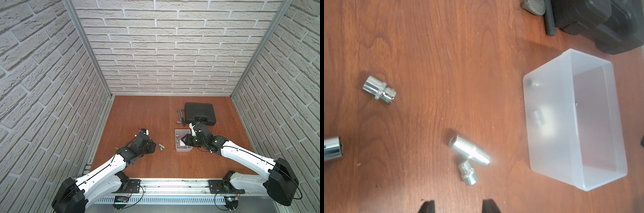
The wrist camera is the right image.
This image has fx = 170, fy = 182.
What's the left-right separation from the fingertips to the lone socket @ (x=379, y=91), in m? Something like 0.070 metres to the left.
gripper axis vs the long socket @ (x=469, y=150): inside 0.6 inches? no
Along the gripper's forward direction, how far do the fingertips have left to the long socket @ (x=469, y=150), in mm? Around 80 millimetres forward.
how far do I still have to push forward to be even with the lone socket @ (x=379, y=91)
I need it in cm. 7.4 centimetres from the fingertips.
